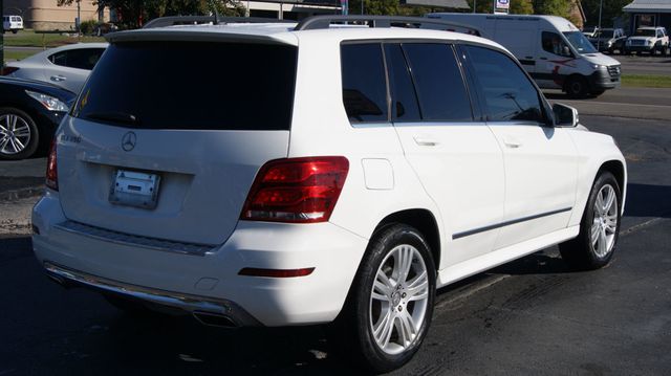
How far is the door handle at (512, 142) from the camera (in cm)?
432.0
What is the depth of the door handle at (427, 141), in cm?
381.5
